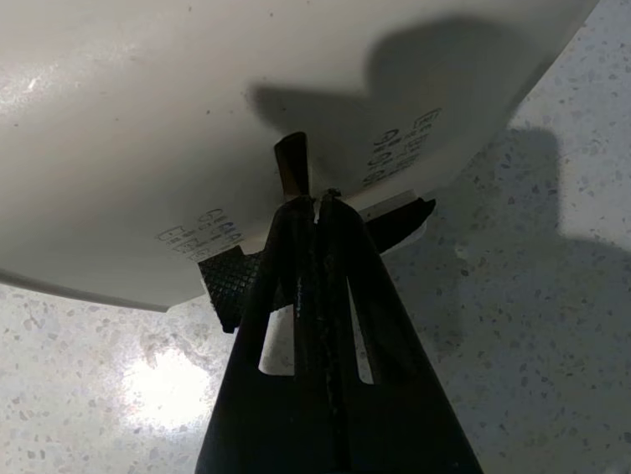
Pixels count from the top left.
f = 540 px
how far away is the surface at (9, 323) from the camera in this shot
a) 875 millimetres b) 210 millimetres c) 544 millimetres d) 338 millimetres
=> b)
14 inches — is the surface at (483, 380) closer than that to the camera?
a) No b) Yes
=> b)
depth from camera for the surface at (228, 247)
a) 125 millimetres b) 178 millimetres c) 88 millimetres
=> a)
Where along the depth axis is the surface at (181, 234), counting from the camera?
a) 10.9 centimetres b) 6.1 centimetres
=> a)
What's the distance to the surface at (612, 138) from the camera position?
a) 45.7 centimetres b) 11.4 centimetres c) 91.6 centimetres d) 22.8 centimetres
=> d)
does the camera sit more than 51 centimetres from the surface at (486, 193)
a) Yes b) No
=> b)
